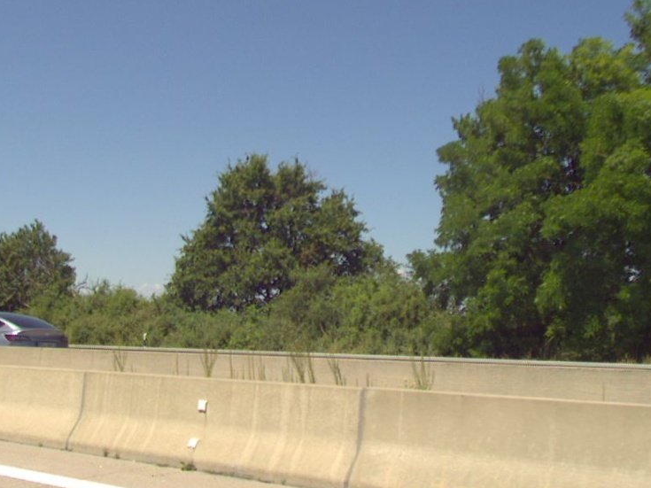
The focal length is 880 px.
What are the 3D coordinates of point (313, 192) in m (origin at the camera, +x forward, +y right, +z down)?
(47.21, -0.78, -2.58)

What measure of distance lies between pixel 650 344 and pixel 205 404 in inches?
1026

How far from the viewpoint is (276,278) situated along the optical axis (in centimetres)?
4323

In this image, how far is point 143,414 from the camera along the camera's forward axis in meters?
8.60

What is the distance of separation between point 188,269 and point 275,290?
5.05 metres

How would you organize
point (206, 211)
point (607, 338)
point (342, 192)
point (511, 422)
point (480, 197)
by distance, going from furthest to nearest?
point (342, 192), point (206, 211), point (480, 197), point (607, 338), point (511, 422)

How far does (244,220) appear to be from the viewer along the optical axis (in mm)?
46833

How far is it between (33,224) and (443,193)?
34820 mm

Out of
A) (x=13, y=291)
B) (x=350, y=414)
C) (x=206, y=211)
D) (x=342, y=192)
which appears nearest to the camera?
(x=350, y=414)

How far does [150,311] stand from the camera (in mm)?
45731

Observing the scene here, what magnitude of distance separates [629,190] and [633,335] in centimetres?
506

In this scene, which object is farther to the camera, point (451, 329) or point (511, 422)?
point (451, 329)

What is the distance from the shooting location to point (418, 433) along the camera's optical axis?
6943 mm

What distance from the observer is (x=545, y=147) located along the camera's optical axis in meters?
34.4

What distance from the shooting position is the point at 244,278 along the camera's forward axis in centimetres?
4336

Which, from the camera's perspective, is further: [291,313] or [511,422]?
[291,313]

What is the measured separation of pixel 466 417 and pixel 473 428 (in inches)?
4.8

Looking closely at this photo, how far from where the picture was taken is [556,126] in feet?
105

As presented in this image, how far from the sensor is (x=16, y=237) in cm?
6187

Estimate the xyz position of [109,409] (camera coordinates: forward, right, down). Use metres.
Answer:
(8.89, -2.24, 1.67)

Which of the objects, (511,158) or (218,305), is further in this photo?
(218,305)

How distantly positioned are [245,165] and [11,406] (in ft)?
129

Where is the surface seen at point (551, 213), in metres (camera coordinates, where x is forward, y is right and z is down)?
(29.88, 7.16, -0.93)
